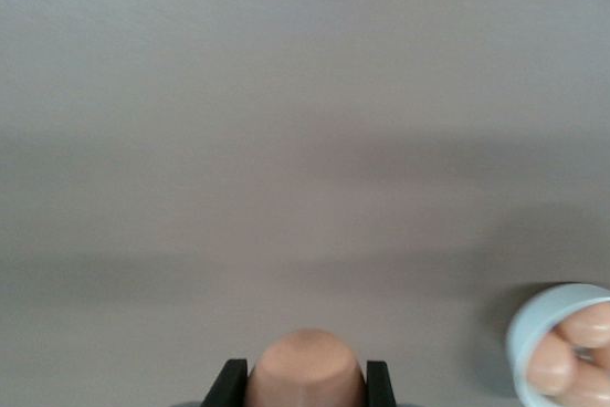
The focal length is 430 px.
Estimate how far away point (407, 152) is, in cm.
30.1
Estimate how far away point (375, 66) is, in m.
0.280
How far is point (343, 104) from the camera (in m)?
0.288
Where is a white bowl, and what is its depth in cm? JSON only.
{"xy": [558, 301], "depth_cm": 32.1}
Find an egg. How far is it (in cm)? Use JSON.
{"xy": [550, 371], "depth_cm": 31.5}
